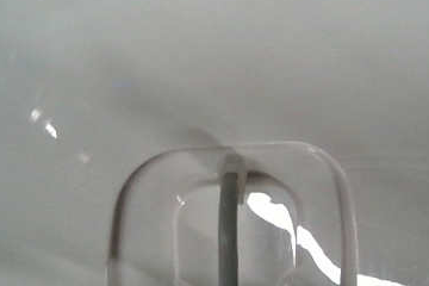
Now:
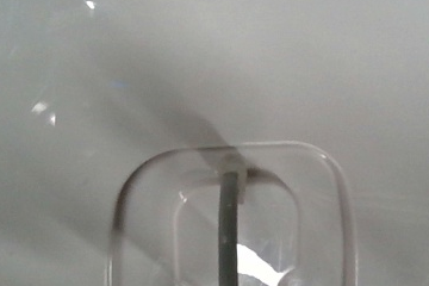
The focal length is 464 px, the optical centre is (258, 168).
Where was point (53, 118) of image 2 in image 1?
moved
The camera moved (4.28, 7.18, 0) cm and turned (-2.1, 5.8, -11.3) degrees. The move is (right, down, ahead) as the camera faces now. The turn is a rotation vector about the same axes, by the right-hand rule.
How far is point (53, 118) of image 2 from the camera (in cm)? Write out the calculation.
In image 1: it moved, so can't triangulate
Estimated depth ≈ 17.3 cm
